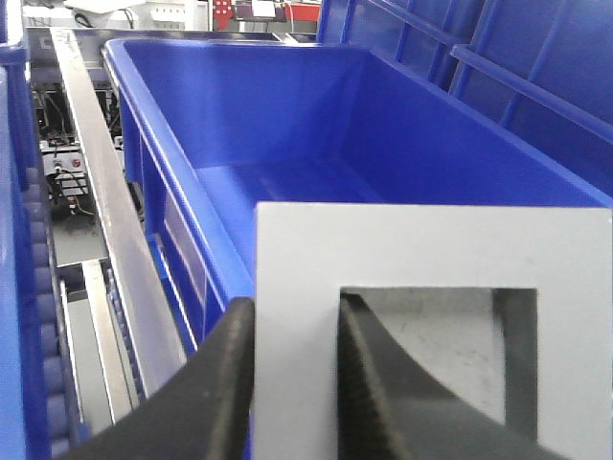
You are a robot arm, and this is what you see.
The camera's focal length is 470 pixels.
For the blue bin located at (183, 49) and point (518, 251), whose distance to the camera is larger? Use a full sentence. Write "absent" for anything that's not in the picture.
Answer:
Of the two, the blue bin located at (183, 49) and point (518, 251), the farther is the blue bin located at (183, 49).
